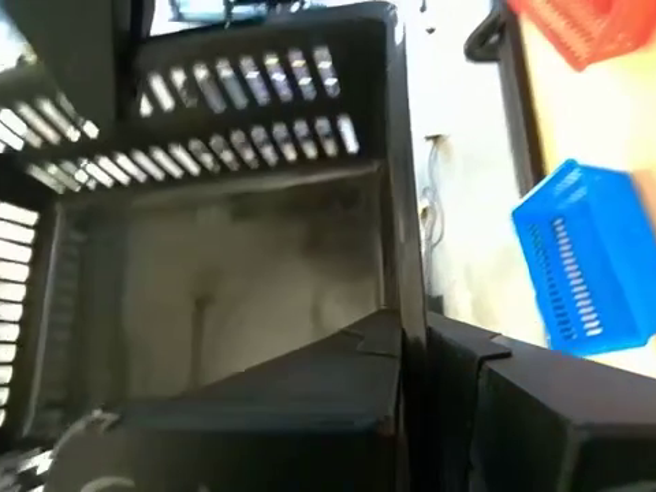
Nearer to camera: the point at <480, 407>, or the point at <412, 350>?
the point at <480, 407>

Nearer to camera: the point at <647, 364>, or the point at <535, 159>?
the point at <647, 364>

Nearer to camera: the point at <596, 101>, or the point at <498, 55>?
the point at <596, 101>

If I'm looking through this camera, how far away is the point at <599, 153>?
0.407 metres

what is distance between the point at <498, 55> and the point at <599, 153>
0.199 metres

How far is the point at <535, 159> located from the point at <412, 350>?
0.468 metres

